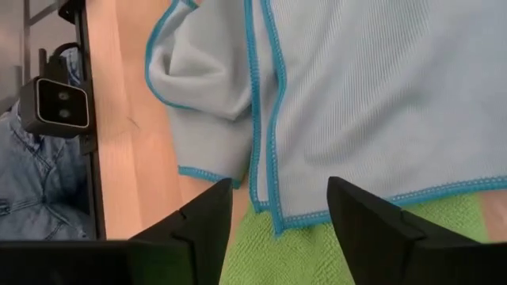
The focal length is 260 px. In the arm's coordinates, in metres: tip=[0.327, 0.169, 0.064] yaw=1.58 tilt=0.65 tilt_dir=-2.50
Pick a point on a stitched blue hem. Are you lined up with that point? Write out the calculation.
Stitched blue hem: at (194, 172)
Where the gripper would land if it went straight down: (303, 186)
Error right in the picture: about -0.076 m
Error up in the picture: about 0.009 m
Picture right, in the arm's axes = (cos(yaw), sin(yaw)) = (cos(1.58), sin(1.58)) = (-0.009, 1.000)
Picture up, in the arm's axes = (-sin(yaw), cos(yaw)) = (-1.000, -0.009)
Move = error right * picture right + error up * picture up = -0.076 * (-0.009, 1.000) + 0.009 * (-1.000, -0.009) = (-0.008, -0.076) m
Target = tip + move = (0.327, 0.169) + (-0.008, -0.076) = (0.319, 0.093) m
Length of the move = sqrt((-0.008)^2 + (-0.076)^2) = 0.076 m
Lined up (within 0.02 m)? 0.076 >= 0.02, so no
